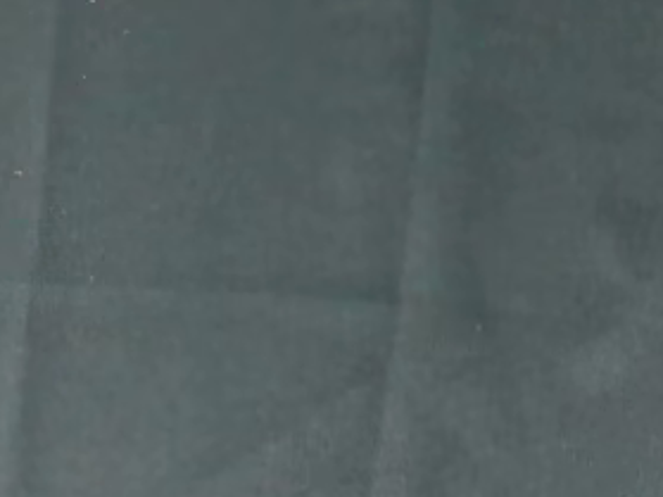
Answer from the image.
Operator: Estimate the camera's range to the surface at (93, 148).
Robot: 429 millimeters
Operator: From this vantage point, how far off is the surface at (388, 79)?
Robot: 441 millimeters
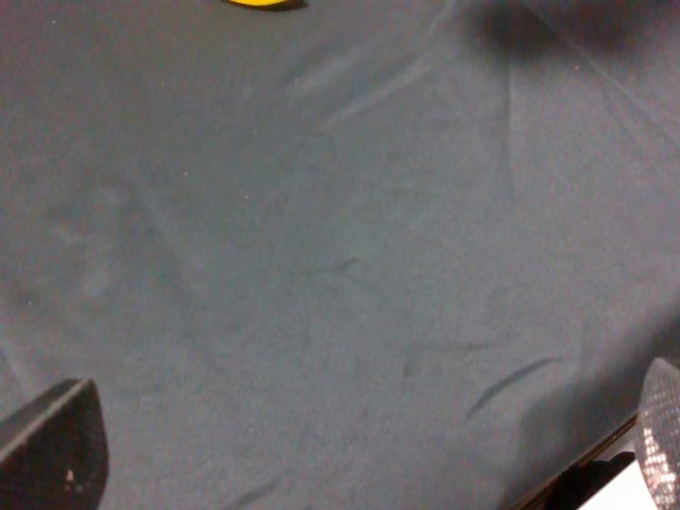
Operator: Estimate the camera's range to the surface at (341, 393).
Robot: 337 millimeters
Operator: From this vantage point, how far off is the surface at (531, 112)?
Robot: 423 millimeters
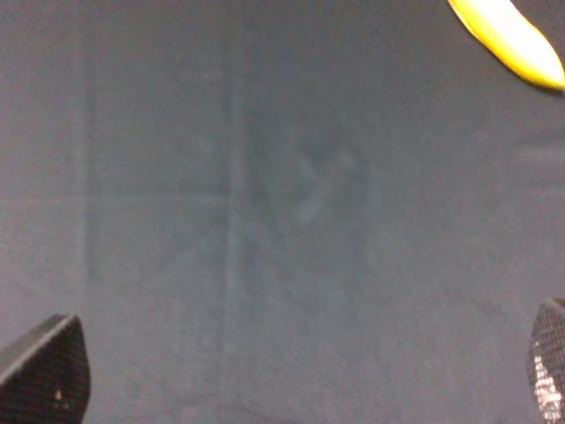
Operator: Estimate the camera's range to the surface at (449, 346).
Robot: 344 millimeters
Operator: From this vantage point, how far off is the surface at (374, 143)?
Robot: 415 millimeters
